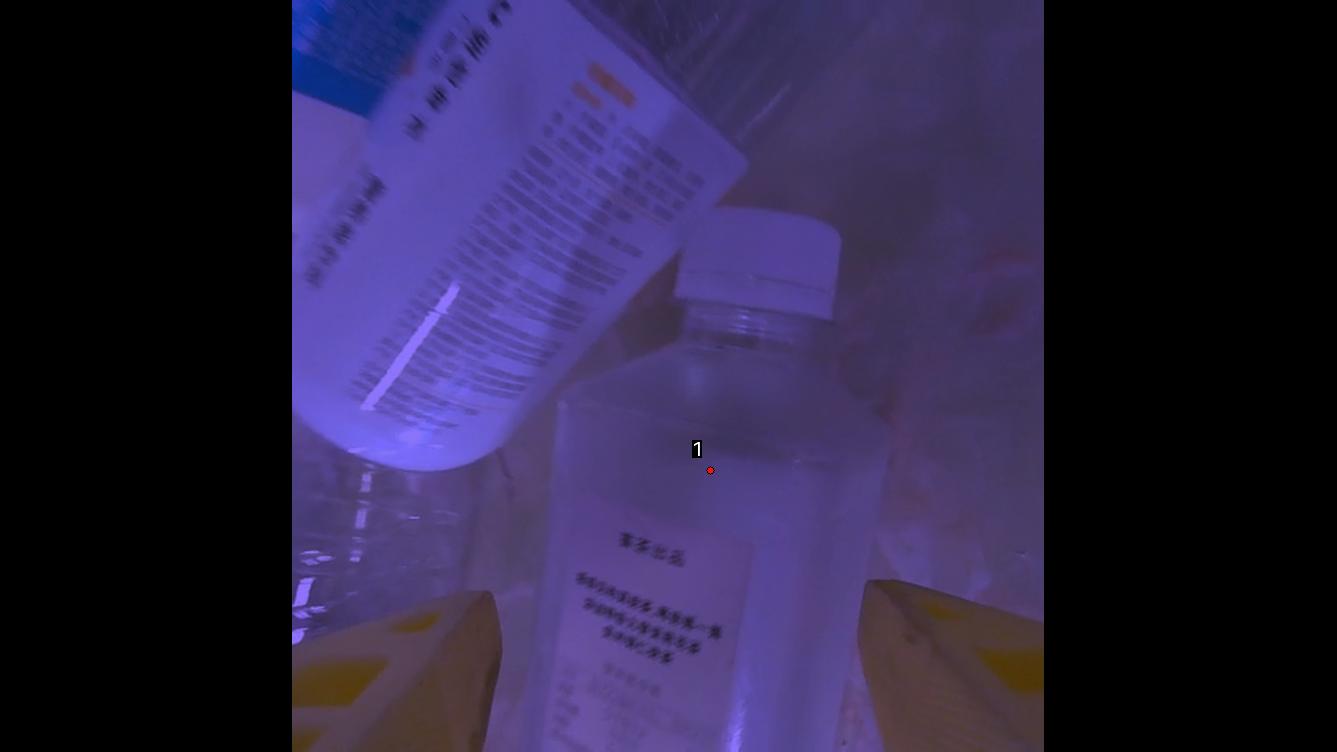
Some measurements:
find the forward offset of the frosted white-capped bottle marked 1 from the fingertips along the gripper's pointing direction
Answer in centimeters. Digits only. 1.1
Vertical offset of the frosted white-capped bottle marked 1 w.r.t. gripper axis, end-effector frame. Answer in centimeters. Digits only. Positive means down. -1.9
